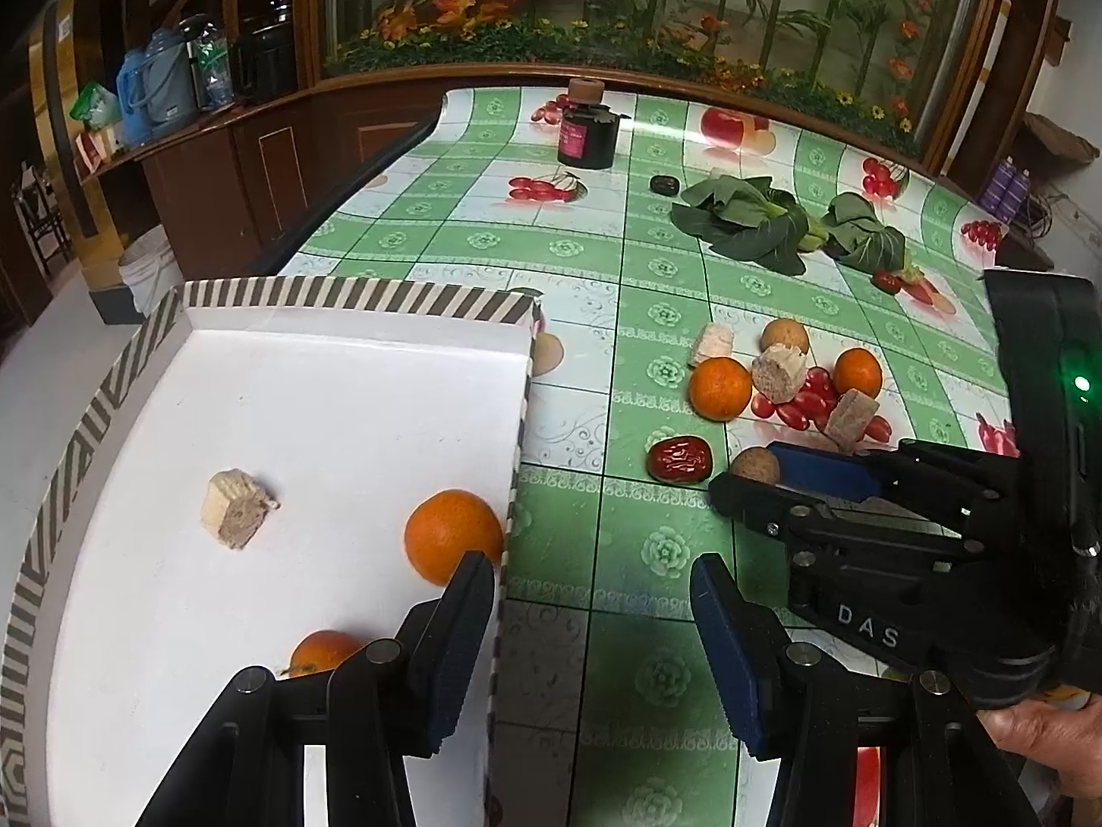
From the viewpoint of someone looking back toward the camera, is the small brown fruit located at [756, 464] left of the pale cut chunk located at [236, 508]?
yes
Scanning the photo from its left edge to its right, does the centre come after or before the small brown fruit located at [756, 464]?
before
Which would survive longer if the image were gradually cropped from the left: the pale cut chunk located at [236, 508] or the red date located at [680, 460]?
the red date
